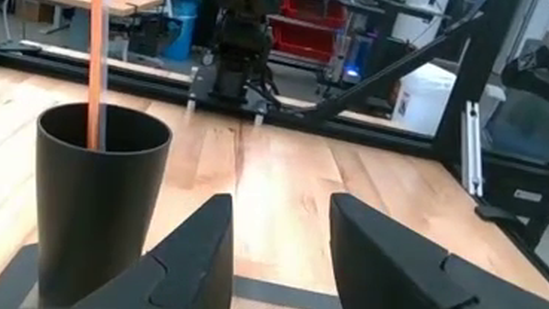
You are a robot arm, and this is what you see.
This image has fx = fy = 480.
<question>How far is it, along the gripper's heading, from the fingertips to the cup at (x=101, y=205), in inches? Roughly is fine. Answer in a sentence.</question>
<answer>Only counting the approach direction, the cup at (x=101, y=205) is forward of the fingertip plane by 5 inches.</answer>
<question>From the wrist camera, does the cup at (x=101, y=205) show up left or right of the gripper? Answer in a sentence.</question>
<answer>The lateral correction needed for the cup at (x=101, y=205) is to the left.</answer>
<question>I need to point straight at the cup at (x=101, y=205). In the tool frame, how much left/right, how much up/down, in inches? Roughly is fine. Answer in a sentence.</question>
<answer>To line the gripper up with the cup at (x=101, y=205) in its own frame, it should move 3 inches to the left and 3 inches down.</answer>
